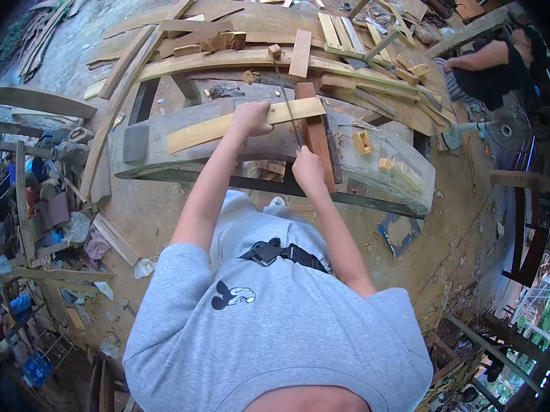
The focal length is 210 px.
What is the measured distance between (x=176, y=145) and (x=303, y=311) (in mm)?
408

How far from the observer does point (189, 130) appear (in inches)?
16.66

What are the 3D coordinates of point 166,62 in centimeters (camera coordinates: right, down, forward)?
(-34.4, -46.3, 49.4)

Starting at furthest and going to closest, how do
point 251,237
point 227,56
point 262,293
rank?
point 227,56, point 251,237, point 262,293

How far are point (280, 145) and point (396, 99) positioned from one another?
510mm

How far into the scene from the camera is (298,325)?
0.632 feet

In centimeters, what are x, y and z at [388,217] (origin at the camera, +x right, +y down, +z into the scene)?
(84.7, 7.9, 141.3)

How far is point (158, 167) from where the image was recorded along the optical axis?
50.5 cm

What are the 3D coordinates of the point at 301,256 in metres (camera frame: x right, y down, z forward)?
(0.047, 0.090, 0.364)

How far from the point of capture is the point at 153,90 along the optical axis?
0.579m

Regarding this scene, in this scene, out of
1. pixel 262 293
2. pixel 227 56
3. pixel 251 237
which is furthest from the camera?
pixel 227 56

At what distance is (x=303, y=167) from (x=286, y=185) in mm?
172

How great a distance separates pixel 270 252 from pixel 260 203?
0.954 meters

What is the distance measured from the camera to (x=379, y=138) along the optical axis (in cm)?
55.4

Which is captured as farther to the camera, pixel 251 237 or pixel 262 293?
pixel 251 237

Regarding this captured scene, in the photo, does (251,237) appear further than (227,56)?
No

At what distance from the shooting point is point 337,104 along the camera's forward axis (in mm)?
1221

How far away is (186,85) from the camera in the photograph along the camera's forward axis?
2.906 ft

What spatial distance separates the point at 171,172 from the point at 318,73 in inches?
20.93

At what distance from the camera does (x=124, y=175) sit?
0.485 metres

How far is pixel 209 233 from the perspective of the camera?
31.1 centimetres

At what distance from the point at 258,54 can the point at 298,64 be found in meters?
0.130
